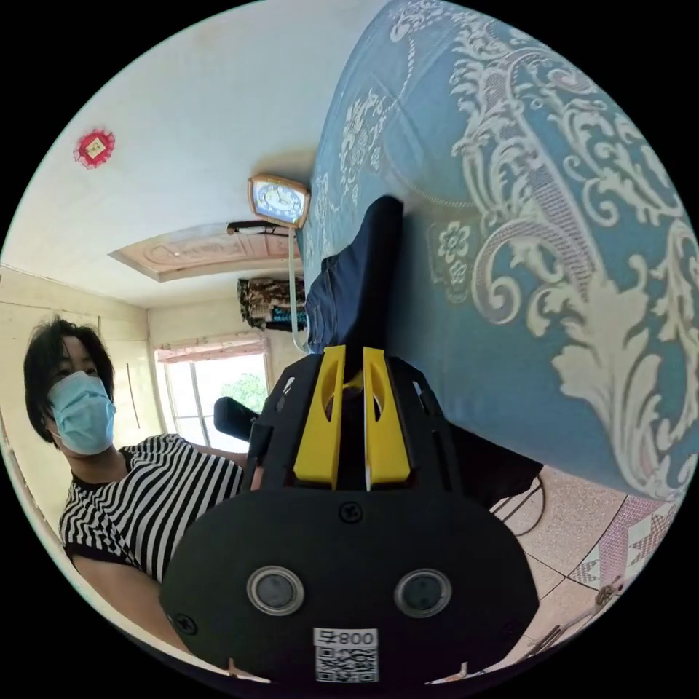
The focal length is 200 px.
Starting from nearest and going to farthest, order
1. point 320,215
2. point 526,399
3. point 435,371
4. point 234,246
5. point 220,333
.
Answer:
1. point 526,399
2. point 435,371
3. point 320,215
4. point 234,246
5. point 220,333

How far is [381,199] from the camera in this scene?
0.608 ft

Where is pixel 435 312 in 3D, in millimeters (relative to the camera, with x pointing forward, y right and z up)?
(181, 77, 40)

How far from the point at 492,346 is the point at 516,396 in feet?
0.124

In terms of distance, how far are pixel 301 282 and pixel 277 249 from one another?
518 millimetres

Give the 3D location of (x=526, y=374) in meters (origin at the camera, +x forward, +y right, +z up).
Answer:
(0.100, 0.108, -0.012)

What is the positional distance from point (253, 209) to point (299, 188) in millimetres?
361

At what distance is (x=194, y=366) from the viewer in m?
2.863

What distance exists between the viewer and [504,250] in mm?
103

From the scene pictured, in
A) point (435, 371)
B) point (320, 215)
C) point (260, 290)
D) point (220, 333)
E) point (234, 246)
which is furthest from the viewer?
point (220, 333)

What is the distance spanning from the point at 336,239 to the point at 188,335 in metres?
3.291

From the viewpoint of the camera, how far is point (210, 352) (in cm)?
274.2

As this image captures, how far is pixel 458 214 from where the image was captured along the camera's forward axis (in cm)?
13.3

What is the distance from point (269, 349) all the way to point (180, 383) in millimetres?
1860

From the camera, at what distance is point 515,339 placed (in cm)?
10.6

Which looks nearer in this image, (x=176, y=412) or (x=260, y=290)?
(x=260, y=290)

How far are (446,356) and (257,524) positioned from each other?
175 millimetres

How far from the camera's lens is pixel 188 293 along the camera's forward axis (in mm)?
2261

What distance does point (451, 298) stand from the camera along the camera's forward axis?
0.157 m

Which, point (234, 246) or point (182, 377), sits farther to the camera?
point (182, 377)

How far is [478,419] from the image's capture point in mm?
139

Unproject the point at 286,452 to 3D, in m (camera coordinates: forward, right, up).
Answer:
(0.064, -0.023, -0.034)

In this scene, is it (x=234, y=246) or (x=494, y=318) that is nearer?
(x=494, y=318)
